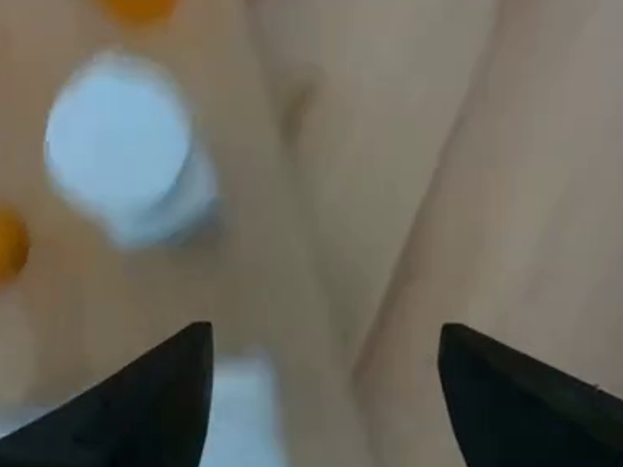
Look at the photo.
distance from camera to pixel <603, 39>? -> 11.2 in
Quick check: how far is pixel <607, 75> from pixel <100, 87>? -> 10.0 in
how far away is pixel <499, 359> from the camera in this shot -> 3.5 in
Distance of pixel <271, 25> from the lens? -> 10.8 in
Please report the distance between the lens and pixel <100, 303>. -> 8.7 in
Is pixel <100, 87> nearer the camera than pixel <607, 75>, or is it the reverse? -> Pixel <100, 87>
How far does pixel <603, 39> sit from pixel <100, 303>? -> 10.9 in
Checking: how far is pixel <524, 205> from my camera right now? -> 11.0 in
